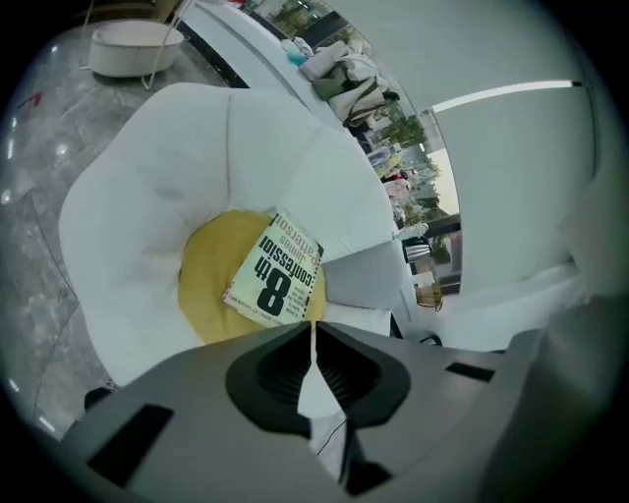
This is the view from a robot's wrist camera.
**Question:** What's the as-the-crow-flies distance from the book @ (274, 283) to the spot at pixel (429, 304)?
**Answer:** 1748 mm

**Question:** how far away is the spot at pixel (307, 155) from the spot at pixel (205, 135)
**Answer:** 258 mm

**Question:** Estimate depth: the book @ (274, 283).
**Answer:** 282 mm

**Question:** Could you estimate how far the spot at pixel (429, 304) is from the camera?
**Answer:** 1311 mm

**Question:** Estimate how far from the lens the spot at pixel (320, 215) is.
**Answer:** 446 mm

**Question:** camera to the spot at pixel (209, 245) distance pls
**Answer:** 230 mm

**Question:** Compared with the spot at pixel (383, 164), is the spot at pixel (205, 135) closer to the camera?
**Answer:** yes

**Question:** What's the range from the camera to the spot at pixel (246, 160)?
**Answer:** 277 mm

